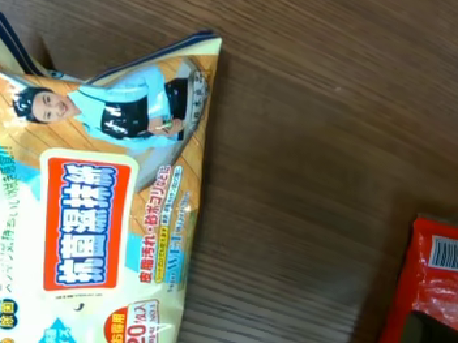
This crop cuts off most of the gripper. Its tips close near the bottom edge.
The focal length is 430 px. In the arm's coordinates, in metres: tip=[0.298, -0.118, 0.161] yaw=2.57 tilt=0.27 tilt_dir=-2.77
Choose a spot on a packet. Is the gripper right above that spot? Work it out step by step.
Packet: at (89, 145)
Going straight down, the gripper lands at: (142, 184)
Gap right in the picture ≈ -0.027 m
Gap up in the picture ≈ 0.025 m
Picture right, in the arm's axes = (cos(yaw), sin(yaw)) = (cos(2.57), sin(2.57)) = (-0.841, 0.541)
Picture up, in the arm's axes = (-sin(yaw), cos(yaw)) = (-0.541, -0.841)
Move = gap right * picture right + gap up * picture up = -0.027 * (-0.841, 0.541) + 0.025 * (-0.541, -0.841) = (0.009, -0.036) m
Target = tip + move = (0.298, -0.118) + (0.009, -0.036) = (0.307, -0.154) m
Distance to move = sqrt(0.009^2 + (-0.036)^2) = 0.037 m
Lined up (within 0.02 m)? 0.037 >= 0.02, so no
